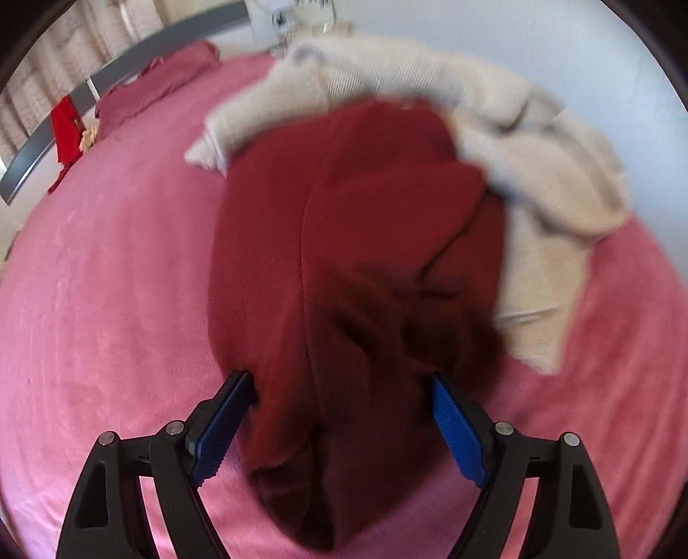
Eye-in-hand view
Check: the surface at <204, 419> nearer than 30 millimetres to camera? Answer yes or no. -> No.
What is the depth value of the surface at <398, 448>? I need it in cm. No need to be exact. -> 11 centimetres.
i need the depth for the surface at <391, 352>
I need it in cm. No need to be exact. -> 11 centimetres.
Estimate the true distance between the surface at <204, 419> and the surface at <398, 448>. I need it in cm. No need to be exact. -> 9 centimetres.
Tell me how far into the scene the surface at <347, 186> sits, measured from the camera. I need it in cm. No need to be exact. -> 13 centimetres.
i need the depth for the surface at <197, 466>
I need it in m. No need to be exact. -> 0.06 metres.
